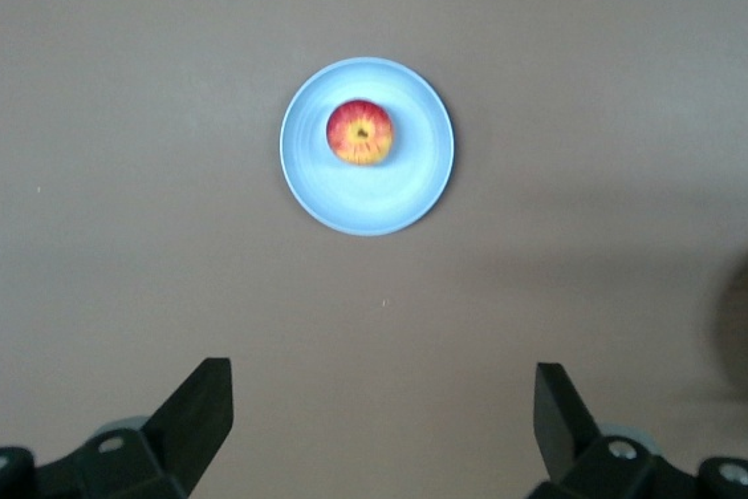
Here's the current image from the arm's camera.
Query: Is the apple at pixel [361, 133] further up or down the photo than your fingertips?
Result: up
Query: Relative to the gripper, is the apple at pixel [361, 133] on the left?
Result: yes
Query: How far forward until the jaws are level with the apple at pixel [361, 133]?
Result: about 38.9 centimeters
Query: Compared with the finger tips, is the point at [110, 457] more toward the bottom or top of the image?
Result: bottom
